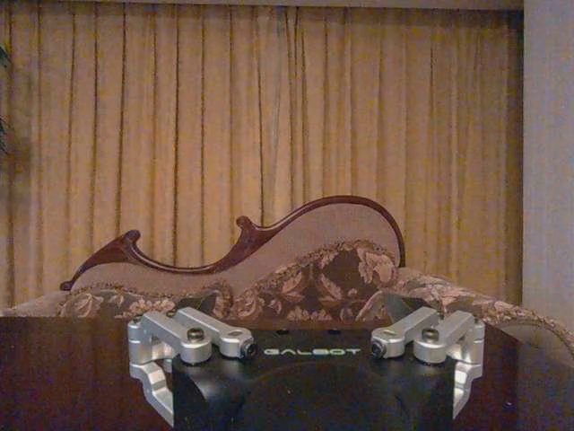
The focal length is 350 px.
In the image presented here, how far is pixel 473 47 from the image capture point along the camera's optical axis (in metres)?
2.321

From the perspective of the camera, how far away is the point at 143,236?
226.5cm

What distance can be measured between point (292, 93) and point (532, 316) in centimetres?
183.9

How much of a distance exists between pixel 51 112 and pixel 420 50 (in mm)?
2443

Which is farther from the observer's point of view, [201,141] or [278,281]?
[201,141]

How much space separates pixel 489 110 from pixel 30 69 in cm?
300.2

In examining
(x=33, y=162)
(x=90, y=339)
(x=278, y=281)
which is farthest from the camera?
(x=33, y=162)

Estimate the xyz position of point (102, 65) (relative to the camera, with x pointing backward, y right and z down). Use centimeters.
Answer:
(-224.4, -116.8, -98.0)

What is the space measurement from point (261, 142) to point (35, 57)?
1553mm

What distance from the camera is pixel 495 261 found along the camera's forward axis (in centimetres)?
231.5

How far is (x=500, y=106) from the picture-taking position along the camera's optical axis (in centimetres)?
231.0

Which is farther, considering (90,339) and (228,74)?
(228,74)

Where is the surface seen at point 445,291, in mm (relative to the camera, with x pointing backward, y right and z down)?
(-1213, 562, 256)

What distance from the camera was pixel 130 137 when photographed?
2.248m

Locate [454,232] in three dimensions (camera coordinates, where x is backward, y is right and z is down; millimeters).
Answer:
(-2296, 1123, 94)

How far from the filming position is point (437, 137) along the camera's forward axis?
2308 millimetres

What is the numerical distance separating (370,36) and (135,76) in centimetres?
156.1

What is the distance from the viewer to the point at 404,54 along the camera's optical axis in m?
2.312

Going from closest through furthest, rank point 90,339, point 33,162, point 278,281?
point 90,339
point 278,281
point 33,162

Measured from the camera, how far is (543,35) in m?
1.778

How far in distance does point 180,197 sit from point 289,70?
3.583 feet

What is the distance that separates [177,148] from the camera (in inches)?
88.95
